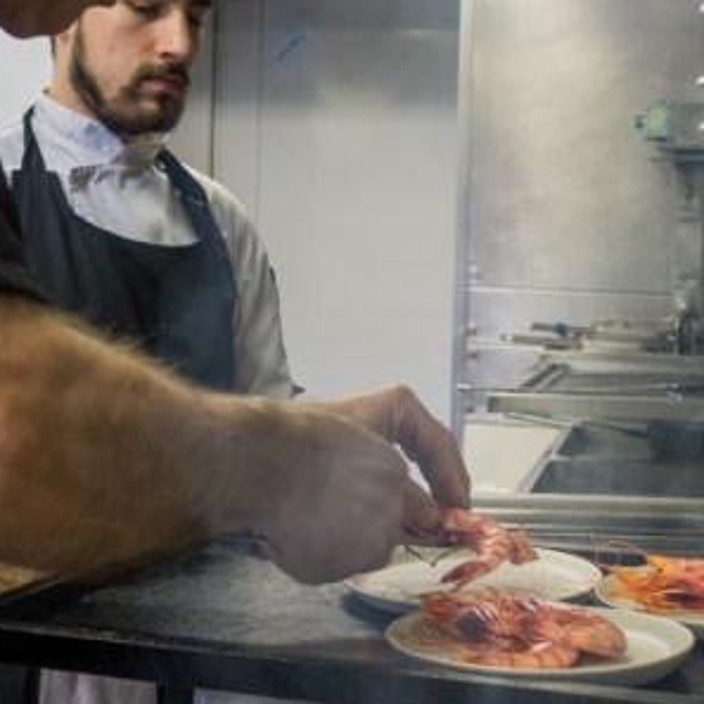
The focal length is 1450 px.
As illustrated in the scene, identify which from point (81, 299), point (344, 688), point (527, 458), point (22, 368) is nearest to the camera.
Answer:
point (22, 368)

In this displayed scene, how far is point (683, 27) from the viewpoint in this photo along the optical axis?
5029 millimetres

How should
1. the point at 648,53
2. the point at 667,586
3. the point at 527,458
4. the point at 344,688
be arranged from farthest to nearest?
the point at 648,53
the point at 527,458
the point at 667,586
the point at 344,688

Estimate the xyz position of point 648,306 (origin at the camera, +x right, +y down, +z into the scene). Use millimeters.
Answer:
(1041, -157, 5105)

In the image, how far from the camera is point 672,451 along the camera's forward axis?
309 centimetres

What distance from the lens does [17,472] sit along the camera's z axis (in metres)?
0.81

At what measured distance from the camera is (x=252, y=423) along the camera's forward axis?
1.03m

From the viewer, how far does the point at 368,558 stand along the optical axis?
1141mm

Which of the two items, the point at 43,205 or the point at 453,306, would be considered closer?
the point at 43,205

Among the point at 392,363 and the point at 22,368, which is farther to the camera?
the point at 392,363

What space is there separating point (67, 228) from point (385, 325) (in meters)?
3.73

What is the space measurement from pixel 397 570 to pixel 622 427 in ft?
6.46

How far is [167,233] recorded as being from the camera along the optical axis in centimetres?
233

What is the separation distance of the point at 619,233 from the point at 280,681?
14.2 feet

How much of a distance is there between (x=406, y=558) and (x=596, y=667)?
462mm

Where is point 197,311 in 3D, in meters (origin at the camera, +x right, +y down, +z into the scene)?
(-0.25, -0.06, 2.31)

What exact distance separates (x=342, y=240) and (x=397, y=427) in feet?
14.7

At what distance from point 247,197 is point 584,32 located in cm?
163

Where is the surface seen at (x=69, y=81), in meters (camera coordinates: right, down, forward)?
(-0.45, -0.43, 2.31)

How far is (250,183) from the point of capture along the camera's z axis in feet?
19.8

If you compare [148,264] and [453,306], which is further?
[453,306]

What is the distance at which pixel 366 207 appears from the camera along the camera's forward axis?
591 cm

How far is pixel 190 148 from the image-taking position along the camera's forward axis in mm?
6041
